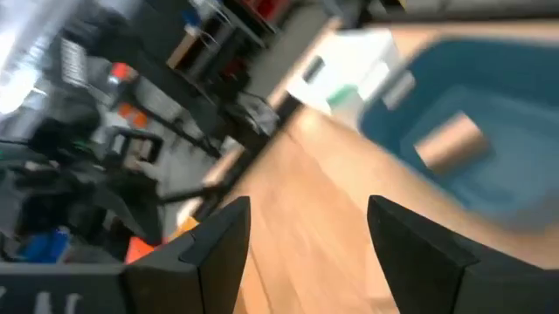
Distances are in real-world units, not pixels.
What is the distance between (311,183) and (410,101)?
0.645ft

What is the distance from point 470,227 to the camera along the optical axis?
0.26 metres

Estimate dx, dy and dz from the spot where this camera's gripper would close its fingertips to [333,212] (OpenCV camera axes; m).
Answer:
(0.064, 0.059, 0.289)

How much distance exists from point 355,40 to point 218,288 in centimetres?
47.1

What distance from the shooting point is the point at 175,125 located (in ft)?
7.85

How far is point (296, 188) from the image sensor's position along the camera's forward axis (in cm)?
48.8

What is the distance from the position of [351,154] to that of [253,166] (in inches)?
10.99

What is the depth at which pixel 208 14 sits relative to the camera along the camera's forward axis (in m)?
3.20

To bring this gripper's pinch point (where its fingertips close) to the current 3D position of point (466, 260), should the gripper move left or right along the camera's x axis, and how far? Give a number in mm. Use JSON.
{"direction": "right", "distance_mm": 29}

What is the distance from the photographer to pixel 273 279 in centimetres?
41.3

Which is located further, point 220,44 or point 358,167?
point 220,44

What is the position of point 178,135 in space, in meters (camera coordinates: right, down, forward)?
(-0.881, -0.192, 2.451)

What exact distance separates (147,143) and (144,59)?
0.32 m

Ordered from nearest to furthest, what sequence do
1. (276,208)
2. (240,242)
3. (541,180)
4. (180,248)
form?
(180,248), (240,242), (541,180), (276,208)

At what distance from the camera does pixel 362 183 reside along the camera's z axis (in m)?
0.39

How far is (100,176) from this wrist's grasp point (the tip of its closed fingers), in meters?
0.23

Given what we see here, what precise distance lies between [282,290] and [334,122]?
289 mm

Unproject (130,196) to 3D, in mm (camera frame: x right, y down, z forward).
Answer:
(-140, 37, 264)

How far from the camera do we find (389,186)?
353 mm

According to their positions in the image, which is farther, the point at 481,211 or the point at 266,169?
the point at 266,169

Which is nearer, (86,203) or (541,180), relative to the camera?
(541,180)

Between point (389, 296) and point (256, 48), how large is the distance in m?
3.68

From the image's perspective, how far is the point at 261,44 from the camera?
3.58m

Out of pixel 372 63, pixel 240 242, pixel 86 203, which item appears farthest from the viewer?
pixel 372 63

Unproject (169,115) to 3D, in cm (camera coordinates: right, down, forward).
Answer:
(-92.7, -35.2, 235.3)

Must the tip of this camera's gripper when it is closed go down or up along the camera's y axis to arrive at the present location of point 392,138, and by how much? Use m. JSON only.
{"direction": "up", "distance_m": 0.043}

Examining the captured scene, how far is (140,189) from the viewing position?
0.28m
